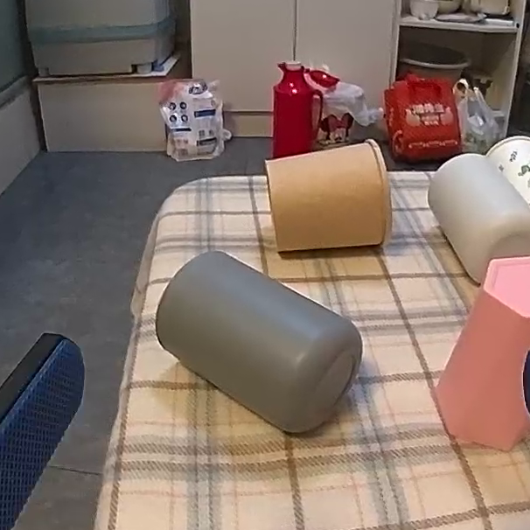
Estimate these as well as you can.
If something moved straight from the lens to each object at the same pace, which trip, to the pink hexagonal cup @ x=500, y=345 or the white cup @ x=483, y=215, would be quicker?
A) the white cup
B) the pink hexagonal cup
B

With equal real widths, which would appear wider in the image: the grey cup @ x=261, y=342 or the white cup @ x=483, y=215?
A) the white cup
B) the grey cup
B

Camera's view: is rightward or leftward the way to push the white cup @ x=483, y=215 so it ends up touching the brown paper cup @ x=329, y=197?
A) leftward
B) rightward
A

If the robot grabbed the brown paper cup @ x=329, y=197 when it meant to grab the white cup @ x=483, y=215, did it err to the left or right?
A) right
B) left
B

